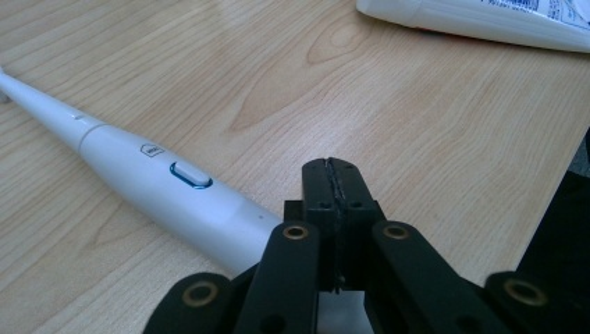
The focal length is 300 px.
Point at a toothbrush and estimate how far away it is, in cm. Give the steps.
Location: (187, 201)
Edges: (114, 188), (145, 138)
Size in the image = √((145 − 114)² + (188 − 138)²) = 59 px
True size ≈ 2.3 cm
Distance = focal length × true size ÷ size in the image = 300 × 2.3 ÷ 59 = 11.7 cm
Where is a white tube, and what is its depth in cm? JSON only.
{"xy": [541, 24], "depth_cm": 17.0}
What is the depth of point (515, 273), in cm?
6.0
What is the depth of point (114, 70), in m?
0.148
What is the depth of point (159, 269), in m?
0.112
